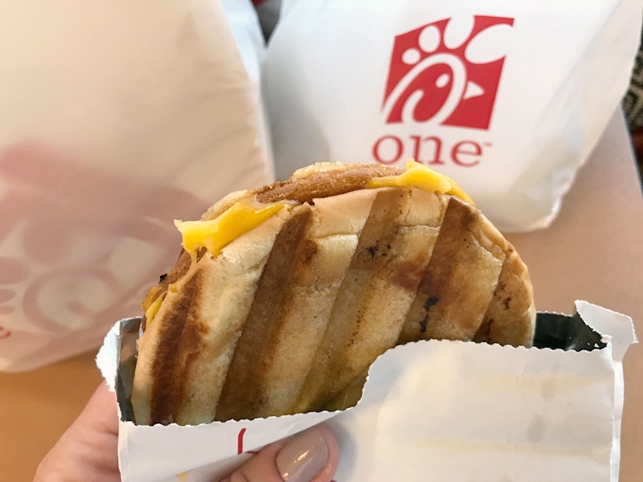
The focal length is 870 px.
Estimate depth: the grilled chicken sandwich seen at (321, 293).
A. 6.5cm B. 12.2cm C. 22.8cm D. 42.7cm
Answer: C
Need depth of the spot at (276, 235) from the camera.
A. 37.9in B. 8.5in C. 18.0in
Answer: B
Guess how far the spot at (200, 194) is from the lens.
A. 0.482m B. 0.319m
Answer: B
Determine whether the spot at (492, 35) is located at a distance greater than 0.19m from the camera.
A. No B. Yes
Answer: B
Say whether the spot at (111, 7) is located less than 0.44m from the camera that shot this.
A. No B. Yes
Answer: B
